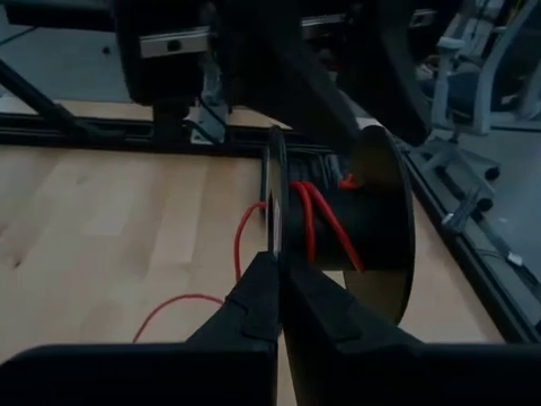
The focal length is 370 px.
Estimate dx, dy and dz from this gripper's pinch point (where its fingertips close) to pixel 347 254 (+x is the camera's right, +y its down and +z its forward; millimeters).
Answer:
(23, -2, 16)

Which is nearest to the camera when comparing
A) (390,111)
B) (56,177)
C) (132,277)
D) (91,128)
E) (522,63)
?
(390,111)

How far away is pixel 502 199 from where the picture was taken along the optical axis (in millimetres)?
2049

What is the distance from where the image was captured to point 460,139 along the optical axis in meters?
2.101

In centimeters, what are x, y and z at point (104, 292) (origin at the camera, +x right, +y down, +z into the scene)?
(-16.0, 8.6, 33.9)

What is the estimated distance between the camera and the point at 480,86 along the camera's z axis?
1.651 metres

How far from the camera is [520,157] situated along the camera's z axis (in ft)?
8.116

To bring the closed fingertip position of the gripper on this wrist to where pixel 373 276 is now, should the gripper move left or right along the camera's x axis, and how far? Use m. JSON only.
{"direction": "right", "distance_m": 0.032}

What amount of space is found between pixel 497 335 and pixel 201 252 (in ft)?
0.992

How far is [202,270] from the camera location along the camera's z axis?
378mm

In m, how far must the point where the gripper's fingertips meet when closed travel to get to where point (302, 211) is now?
0.023

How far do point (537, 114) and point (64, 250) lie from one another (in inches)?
82.05

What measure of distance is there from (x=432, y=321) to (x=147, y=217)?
328mm

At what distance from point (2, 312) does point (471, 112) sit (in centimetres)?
187.5

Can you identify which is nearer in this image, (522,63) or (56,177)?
(56,177)

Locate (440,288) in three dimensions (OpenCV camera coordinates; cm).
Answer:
(17.9, 9.0, 39.9)

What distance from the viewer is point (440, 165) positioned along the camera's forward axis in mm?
2093

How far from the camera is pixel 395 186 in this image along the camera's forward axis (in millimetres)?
126

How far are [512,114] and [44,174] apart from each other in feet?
6.296

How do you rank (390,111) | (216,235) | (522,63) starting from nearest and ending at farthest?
(390,111)
(216,235)
(522,63)

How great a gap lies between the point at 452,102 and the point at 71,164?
1.731 m

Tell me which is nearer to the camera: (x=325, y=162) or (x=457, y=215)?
(x=457, y=215)

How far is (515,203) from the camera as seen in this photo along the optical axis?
6.633 ft

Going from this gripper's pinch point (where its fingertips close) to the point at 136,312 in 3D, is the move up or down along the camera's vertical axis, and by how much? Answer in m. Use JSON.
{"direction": "down", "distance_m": 0.082}

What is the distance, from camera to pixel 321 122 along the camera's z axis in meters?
0.155

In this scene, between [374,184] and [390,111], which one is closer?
[374,184]

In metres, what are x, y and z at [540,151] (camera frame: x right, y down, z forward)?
(1.803, -0.344, 2.567)
